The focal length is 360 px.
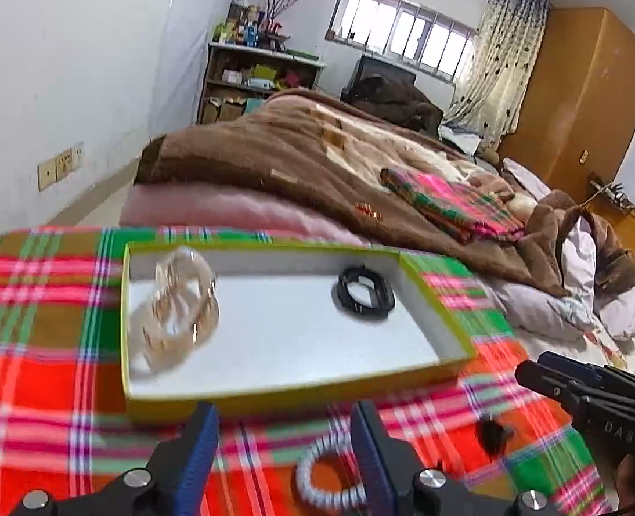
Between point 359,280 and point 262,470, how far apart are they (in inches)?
9.07

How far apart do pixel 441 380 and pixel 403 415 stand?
6.3 centimetres

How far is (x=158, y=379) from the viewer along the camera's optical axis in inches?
8.05

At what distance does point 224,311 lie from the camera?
0.907 feet

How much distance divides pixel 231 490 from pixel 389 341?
0.627 ft

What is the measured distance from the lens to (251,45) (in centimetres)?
199.1

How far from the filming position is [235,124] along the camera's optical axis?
62.9cm

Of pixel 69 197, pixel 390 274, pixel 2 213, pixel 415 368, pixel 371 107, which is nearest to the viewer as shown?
pixel 415 368

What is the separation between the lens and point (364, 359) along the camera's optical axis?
279mm

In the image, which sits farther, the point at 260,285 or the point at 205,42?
the point at 205,42

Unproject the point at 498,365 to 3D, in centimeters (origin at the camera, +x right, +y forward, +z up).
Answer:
(19.5, 33.2, -10.5)

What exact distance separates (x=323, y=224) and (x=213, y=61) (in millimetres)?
2062

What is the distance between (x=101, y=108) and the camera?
42.49 inches

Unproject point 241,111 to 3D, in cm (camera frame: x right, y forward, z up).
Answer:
(-46.3, 215.5, 96.6)

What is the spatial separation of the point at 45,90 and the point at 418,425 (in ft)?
3.868

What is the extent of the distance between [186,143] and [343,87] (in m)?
2.235

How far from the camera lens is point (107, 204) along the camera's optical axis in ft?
4.257

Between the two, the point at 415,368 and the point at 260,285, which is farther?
the point at 260,285

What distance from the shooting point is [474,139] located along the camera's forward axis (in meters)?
2.359

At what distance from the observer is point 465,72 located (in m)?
2.268

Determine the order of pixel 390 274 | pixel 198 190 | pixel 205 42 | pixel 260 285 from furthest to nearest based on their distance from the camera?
pixel 205 42 > pixel 198 190 > pixel 390 274 > pixel 260 285

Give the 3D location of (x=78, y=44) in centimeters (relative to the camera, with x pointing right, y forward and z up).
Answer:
(-71.3, 79.8, 72.6)

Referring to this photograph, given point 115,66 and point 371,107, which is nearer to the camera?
point 115,66
